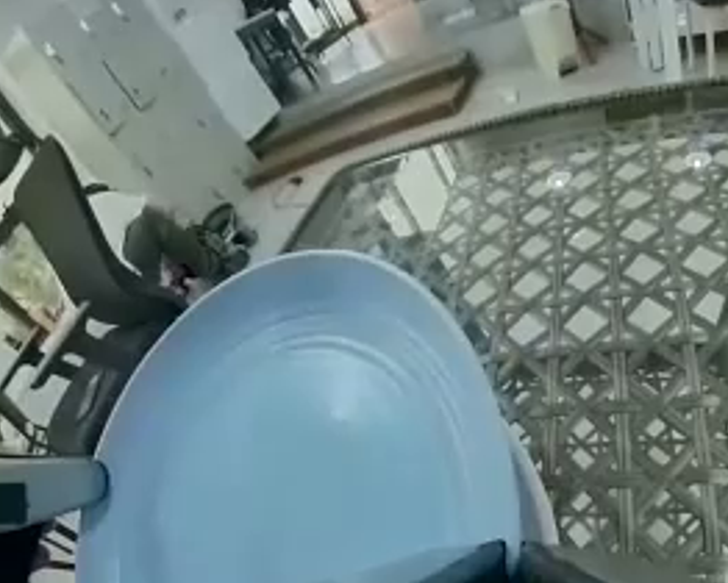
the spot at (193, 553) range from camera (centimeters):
17.9
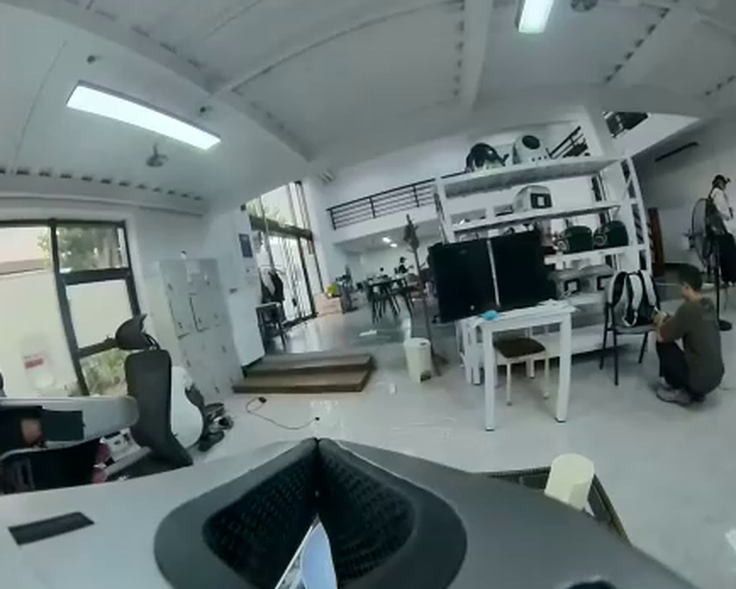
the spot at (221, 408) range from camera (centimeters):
223.4
